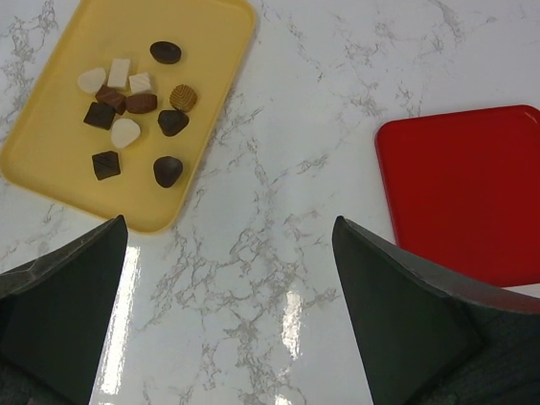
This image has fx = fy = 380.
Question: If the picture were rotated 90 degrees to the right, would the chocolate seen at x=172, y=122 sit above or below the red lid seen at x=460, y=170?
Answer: above

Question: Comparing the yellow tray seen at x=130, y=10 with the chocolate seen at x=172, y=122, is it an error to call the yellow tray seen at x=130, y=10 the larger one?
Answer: no

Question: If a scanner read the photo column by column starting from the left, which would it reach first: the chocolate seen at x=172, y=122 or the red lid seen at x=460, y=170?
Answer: the chocolate

